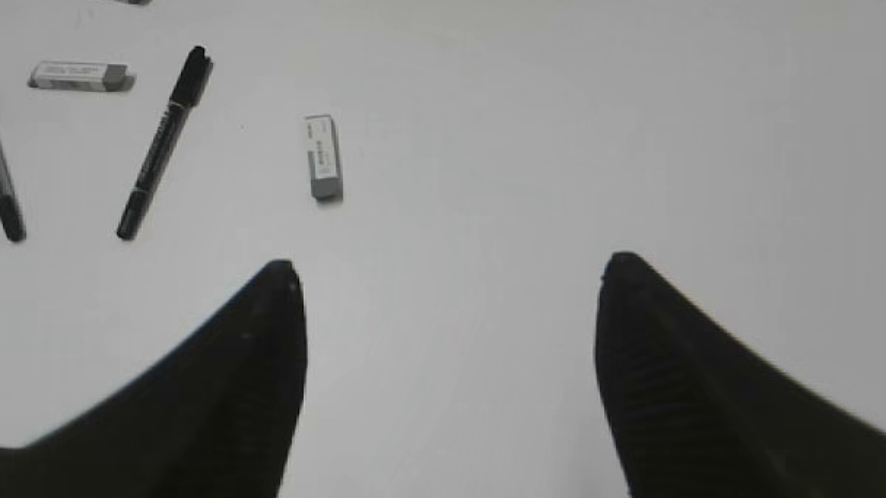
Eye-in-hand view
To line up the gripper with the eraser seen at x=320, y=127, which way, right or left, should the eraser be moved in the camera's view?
Right
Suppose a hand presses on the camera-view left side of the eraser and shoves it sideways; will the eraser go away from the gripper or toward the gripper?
Toward the gripper
